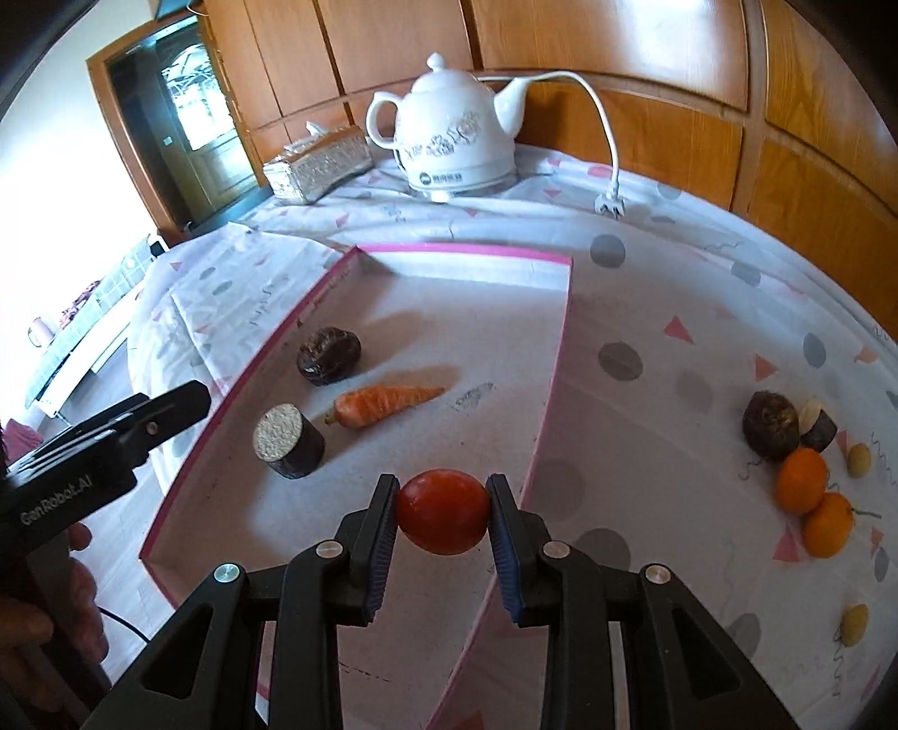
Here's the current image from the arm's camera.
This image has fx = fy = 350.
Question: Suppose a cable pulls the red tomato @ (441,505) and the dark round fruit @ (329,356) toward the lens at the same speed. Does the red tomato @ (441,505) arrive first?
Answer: yes

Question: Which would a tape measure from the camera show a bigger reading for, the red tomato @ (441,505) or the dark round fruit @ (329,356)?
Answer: the dark round fruit

